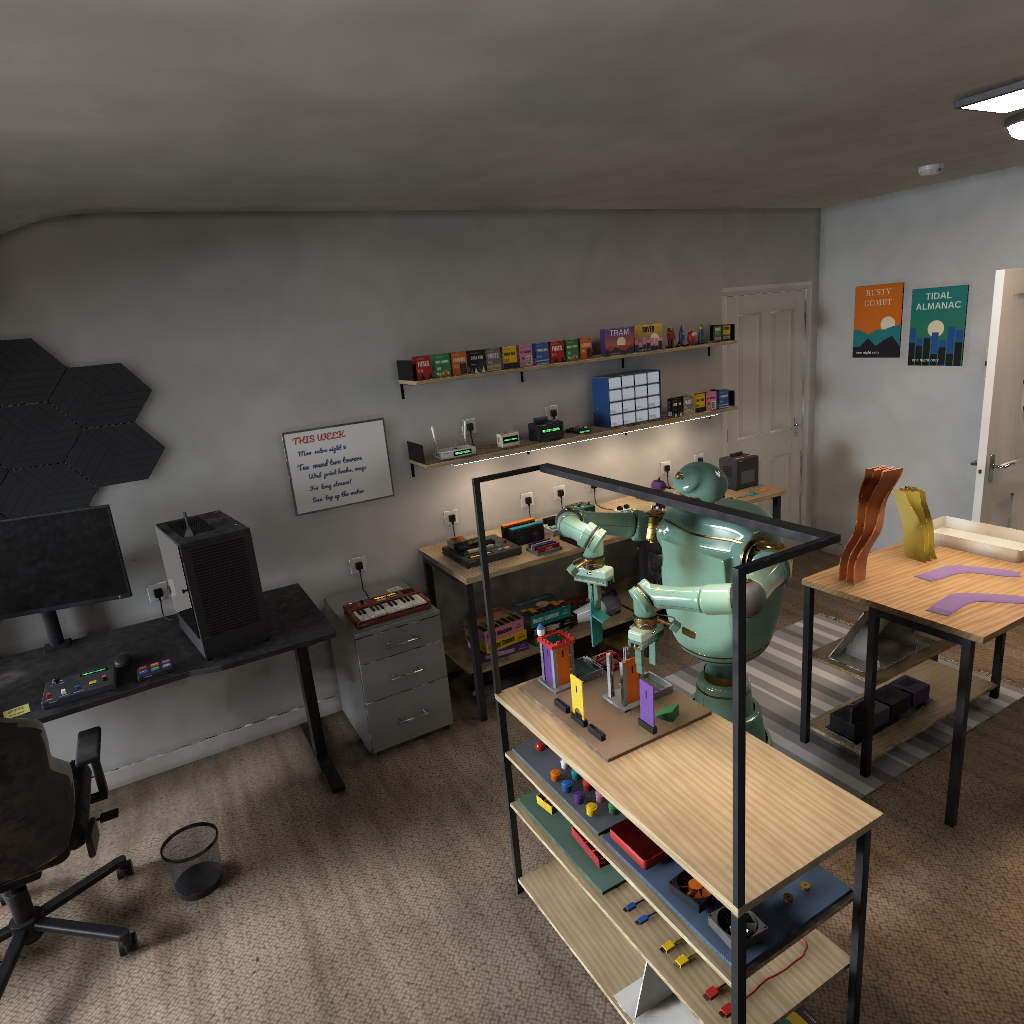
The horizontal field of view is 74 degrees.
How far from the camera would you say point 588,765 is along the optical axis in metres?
1.82

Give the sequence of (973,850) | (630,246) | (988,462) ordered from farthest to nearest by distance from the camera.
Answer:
(630,246) → (988,462) → (973,850)

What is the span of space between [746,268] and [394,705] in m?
3.58

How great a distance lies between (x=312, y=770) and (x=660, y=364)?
3100 millimetres

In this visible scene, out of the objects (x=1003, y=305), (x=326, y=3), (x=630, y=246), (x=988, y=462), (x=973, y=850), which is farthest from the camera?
(x=630, y=246)

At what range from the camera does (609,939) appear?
2141 mm

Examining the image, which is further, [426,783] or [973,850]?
[426,783]

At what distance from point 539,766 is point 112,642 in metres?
1.99

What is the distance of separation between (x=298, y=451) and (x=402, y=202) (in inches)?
50.21

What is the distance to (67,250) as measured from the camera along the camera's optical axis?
2.75 metres

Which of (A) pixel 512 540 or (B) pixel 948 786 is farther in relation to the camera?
(A) pixel 512 540

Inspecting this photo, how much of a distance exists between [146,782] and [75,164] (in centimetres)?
266.3

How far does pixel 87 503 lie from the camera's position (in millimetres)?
2948

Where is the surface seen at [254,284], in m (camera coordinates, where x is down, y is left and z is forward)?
(-1.040, 1.177, 3.117)

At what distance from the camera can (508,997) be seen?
206.0 cm

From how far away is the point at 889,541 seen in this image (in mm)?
4884

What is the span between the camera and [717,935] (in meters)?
1.53

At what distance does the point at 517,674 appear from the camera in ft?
12.85

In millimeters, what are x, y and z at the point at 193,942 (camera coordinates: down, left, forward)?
(1485, 1099, 2352)

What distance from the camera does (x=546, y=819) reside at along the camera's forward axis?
2.21 m

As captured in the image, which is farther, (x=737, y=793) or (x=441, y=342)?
(x=441, y=342)

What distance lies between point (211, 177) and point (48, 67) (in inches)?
41.23

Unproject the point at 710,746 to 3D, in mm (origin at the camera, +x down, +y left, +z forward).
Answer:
(639, -541, 1857)
